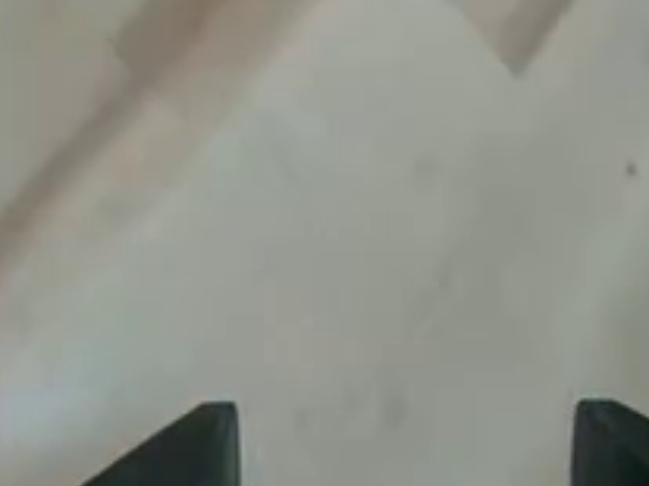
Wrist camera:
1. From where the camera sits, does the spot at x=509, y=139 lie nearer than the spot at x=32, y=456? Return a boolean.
False
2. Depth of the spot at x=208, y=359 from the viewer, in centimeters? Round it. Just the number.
17
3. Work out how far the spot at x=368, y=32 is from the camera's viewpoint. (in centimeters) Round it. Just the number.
20
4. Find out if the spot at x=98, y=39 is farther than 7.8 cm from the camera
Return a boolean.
True
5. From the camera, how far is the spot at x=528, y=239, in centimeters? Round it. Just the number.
21
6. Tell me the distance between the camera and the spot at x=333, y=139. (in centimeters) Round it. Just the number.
19
